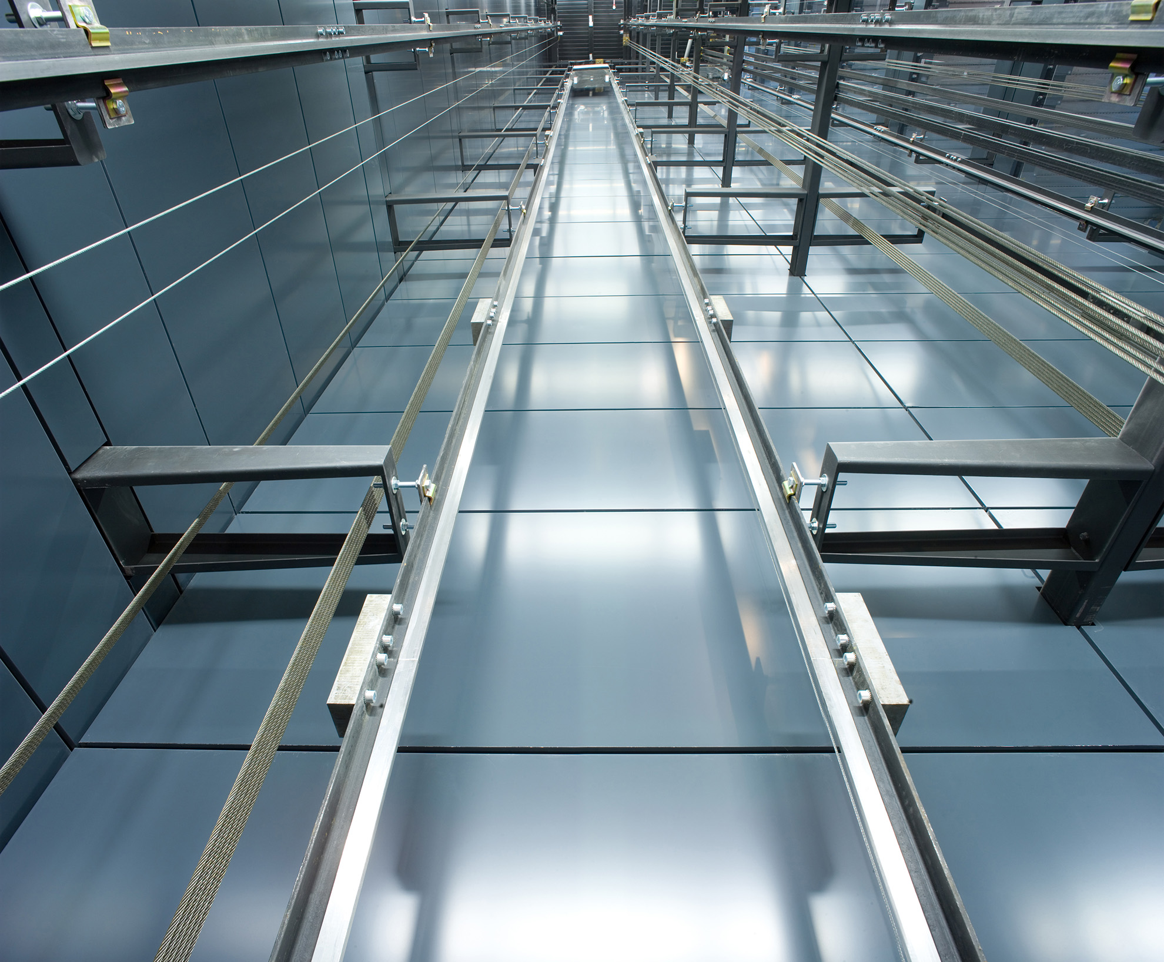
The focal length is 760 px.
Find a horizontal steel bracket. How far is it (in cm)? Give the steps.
Position in the image: (994, 458)
Edges: (824, 456), (1150, 463)
Size in the image = sqrt((1150 - 824)^2 + (463 - 456)^2) = 326 px
Physical size: about 56.7 cm
Distance from the camera = focal length * physical size / size in the image = 760 * 56.7 / 326 = 132.2 cm
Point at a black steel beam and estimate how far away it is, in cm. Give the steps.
Position in the image: (230, 465)
Edges: (72, 472), (390, 458)
Size in the image = sqrt((390 - 72)^2 + (472 - 458)^2) = 318 px
Physical size: about 57.3 cm
Distance from the camera = focal length * physical size / size in the image = 760 * 57.3 / 318 = 136.9 cm
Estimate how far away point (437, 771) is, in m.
1.289
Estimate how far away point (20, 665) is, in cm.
124.3
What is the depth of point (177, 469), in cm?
135.7
